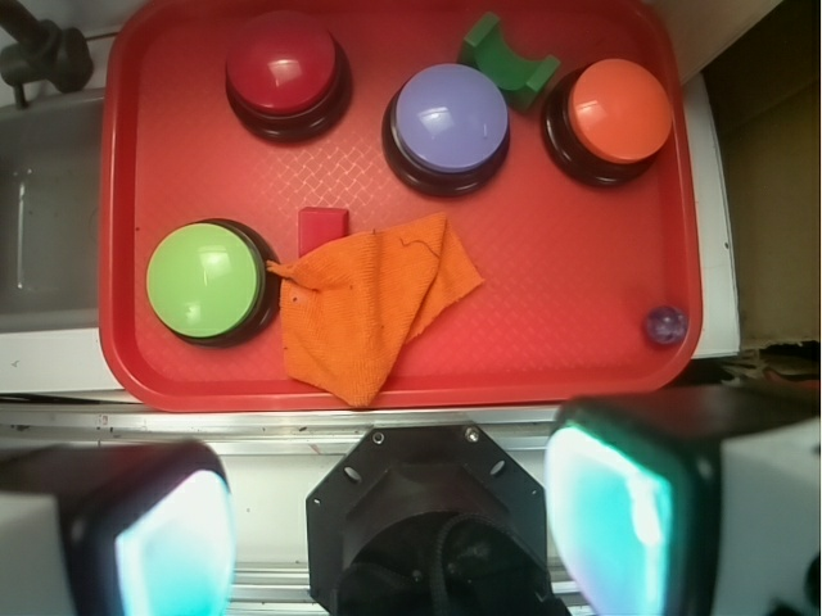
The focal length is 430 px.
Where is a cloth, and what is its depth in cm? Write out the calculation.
Pixel: (370, 306)
Edge pixels: (283, 347), (482, 277)
Span in pixels = √((482 − 283)² + (347 − 277)²) = 211 px
True span ≈ 14.6 cm
Depth = focal length × true span ÷ span in pixels = 430 × 14.6 ÷ 211 = 29.8 cm
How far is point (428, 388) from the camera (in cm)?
28.6
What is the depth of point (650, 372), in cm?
28.6
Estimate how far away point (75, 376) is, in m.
0.310
